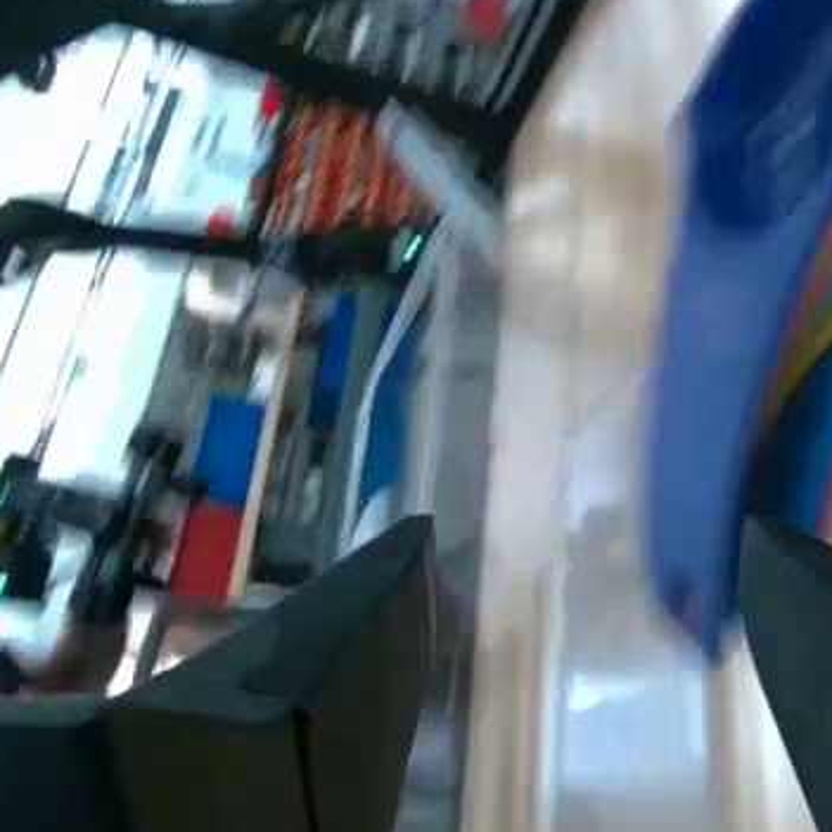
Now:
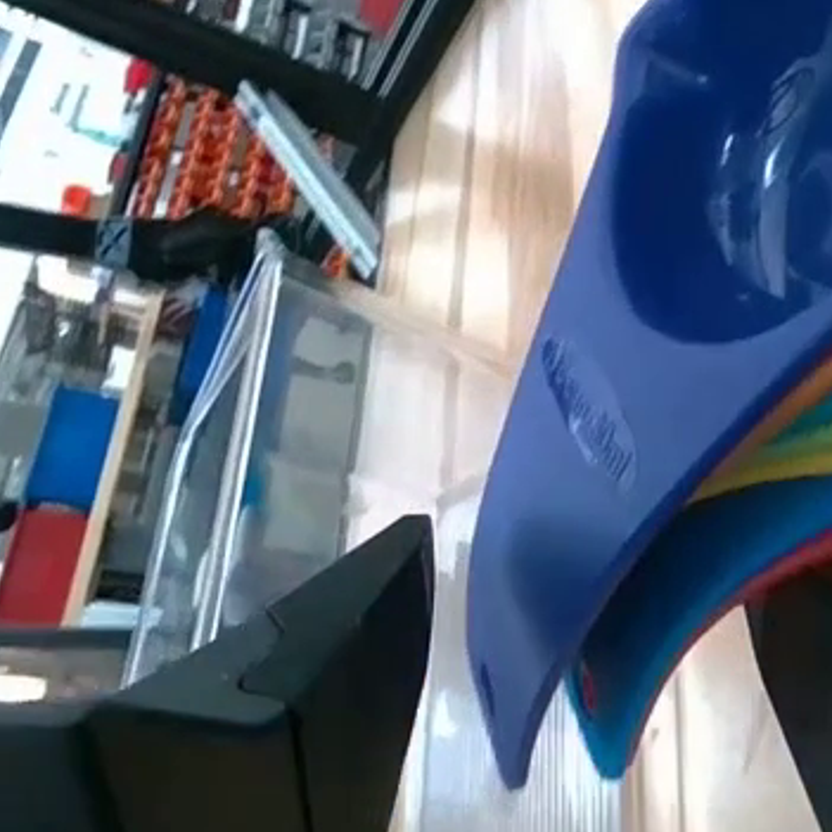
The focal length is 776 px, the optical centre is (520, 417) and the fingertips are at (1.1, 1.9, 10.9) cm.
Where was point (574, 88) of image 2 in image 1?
[666, 80]
